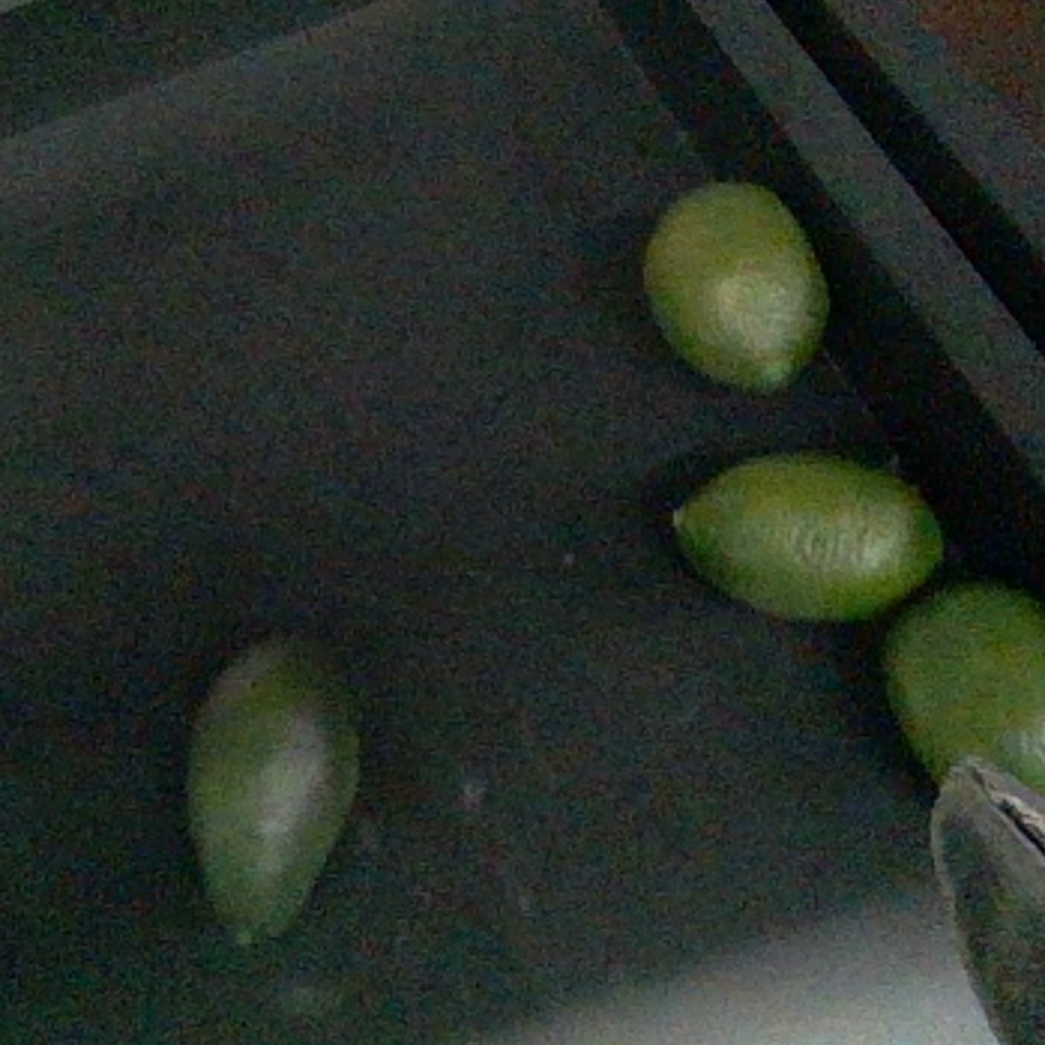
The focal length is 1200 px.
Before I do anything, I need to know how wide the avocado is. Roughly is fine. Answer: 62 millimetres
